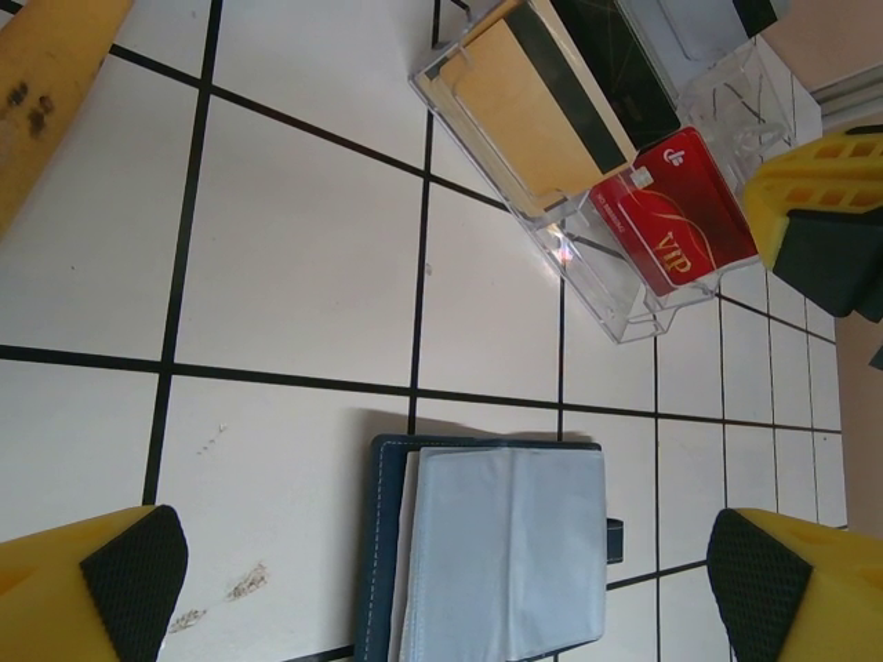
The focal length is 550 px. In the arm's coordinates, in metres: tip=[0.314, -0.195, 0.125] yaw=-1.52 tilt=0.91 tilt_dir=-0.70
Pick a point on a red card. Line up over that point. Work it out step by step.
Red card: pixel (676, 207)
Going straight down, the gripper lands at: (215, 477)
Offset right in the picture ~ 0.206 m
Offset up in the picture ~ 0.129 m
Picture right, in the arm's axes = (cos(yaw), sin(yaw)) = (cos(-1.52), sin(-1.52)) = (0.051, -0.999)
Picture up, in the arm's axes = (-sin(yaw), cos(yaw)) = (0.999, 0.051)
Move = offset right * picture right + offset up * picture up = 0.206 * (0.051, -0.999) + 0.129 * (0.999, 0.051) = (0.139, -0.199) m
Target = tip + move = (0.314, -0.195) + (0.139, -0.199) = (0.453, -0.394) m
Length of the move = sqrt(0.139**2 + (-0.199)**2) = 0.243 m
Already lined up (within 0.02 m)? 0.243 >= 0.02, so no
